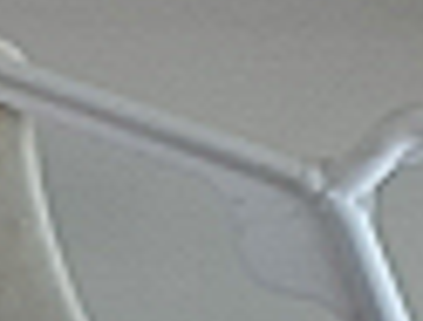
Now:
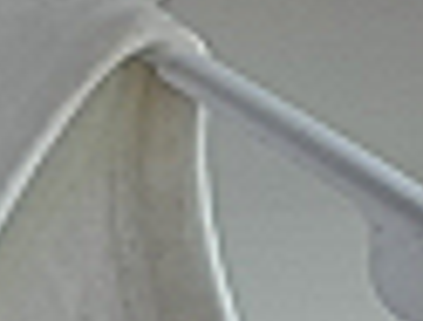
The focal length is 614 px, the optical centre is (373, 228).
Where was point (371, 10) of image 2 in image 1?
out of view
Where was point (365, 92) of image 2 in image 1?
out of view
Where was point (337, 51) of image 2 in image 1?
out of view
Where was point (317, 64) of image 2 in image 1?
out of view
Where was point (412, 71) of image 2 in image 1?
out of view
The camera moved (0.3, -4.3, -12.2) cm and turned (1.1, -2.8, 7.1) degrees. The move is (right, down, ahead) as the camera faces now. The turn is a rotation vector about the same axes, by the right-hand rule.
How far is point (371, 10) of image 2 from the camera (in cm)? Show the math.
Match in image 1: out of view, so can't triangulate
Depth: about 32.1 cm
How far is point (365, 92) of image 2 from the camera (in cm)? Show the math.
Match in image 1: out of view, so can't triangulate
Depth: about 31.3 cm
